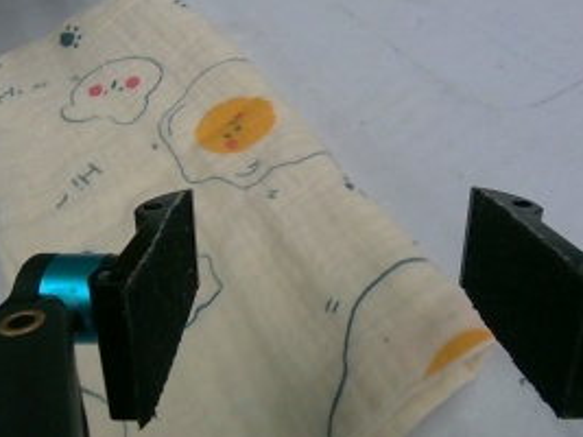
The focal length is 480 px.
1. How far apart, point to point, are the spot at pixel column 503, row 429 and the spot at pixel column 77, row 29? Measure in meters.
0.293 metres
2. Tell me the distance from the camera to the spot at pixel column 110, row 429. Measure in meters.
0.158 metres
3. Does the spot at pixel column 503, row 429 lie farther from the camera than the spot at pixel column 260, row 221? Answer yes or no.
no
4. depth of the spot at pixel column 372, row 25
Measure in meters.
0.249 metres
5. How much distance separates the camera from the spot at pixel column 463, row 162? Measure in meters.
0.191 metres
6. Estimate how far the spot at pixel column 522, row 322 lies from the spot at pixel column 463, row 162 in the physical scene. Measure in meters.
0.118 metres
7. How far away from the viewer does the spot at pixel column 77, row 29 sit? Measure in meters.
0.279 metres
